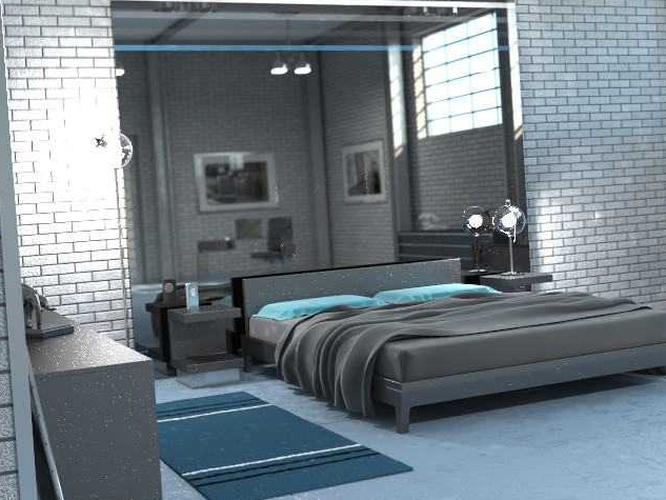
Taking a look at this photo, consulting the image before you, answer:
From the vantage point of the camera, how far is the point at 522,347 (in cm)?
506

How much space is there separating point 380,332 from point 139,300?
2.13 m

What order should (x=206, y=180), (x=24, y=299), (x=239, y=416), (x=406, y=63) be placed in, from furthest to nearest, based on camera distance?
(x=406, y=63)
(x=206, y=180)
(x=239, y=416)
(x=24, y=299)

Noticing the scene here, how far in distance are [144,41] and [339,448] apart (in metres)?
3.40

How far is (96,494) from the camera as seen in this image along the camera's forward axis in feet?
10.2

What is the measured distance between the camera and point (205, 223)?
263 inches

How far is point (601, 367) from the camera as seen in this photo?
5241mm

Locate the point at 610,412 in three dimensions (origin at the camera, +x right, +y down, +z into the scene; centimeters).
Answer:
(143, 84, 498)

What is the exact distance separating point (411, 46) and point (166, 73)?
203 cm

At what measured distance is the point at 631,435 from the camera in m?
4.51

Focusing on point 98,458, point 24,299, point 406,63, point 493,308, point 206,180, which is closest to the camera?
point 98,458

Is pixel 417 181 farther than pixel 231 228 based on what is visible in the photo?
Yes

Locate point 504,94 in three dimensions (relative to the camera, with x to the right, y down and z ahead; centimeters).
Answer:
(141, -129, 780)

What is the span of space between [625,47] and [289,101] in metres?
3.41

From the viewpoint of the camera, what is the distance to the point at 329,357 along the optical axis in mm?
5247

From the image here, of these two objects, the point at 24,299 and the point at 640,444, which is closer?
the point at 24,299

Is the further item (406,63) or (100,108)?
(406,63)

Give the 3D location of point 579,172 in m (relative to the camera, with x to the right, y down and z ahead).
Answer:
(2.15, -0.68, 8.35)

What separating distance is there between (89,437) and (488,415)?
8.37ft

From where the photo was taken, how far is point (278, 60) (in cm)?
690

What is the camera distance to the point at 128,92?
641cm

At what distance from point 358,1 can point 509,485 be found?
444cm

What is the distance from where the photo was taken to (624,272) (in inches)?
338
